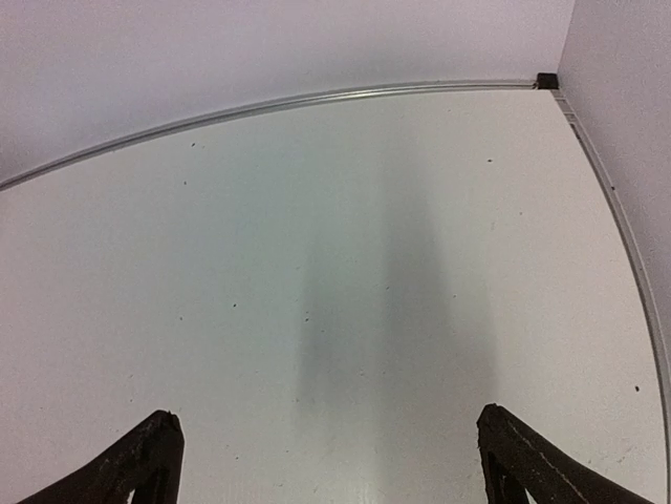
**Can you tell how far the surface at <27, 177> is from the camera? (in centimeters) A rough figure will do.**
54 cm.

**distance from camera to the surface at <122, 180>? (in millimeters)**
440 mm.

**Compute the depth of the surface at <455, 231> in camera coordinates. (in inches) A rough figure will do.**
12 in.

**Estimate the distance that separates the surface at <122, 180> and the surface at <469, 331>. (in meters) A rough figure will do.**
0.46 m.

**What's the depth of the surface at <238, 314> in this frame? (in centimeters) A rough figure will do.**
31 cm.

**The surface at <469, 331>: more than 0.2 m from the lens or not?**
Yes.

